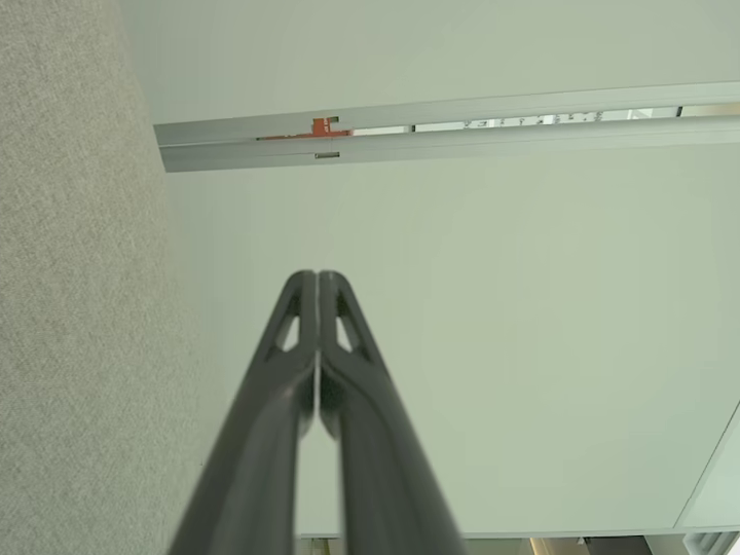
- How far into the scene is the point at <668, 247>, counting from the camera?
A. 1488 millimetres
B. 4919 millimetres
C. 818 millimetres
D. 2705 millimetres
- C
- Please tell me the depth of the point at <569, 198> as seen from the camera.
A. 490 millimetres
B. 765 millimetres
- B
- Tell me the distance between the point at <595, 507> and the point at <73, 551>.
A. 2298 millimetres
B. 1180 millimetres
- B
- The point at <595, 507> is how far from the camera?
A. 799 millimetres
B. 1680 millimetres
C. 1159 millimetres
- C
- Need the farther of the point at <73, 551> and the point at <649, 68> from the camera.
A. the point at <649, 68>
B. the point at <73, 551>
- A
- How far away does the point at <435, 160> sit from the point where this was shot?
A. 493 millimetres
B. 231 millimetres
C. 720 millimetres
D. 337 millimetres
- C
